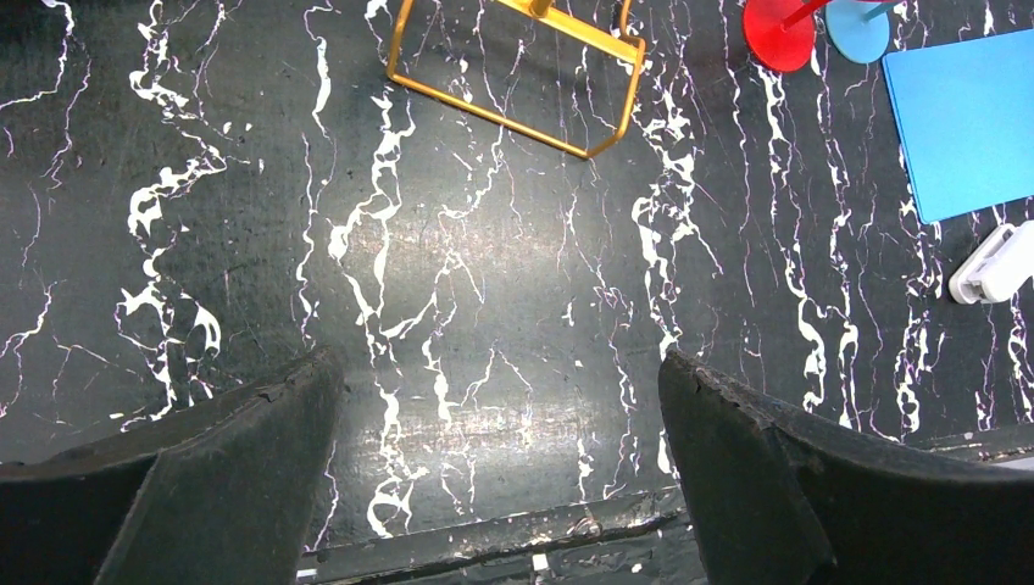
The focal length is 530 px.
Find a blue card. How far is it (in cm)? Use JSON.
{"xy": [960, 84], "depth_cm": 50.1}
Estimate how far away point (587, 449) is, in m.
0.368
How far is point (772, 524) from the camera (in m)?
0.086
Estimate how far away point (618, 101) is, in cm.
39.2
